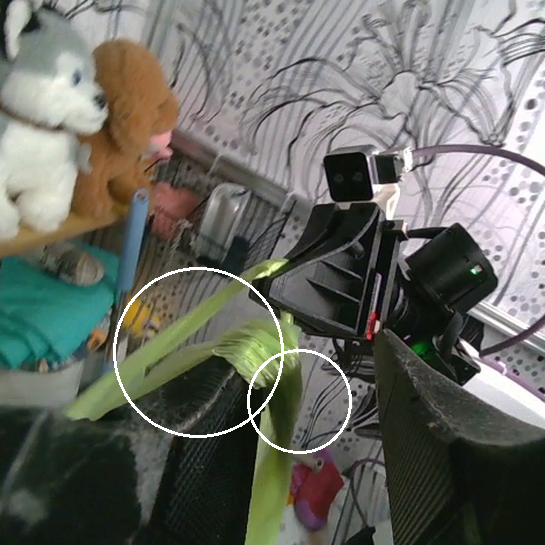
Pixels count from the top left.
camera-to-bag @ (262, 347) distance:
128 millimeters
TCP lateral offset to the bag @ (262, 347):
16 millimeters left
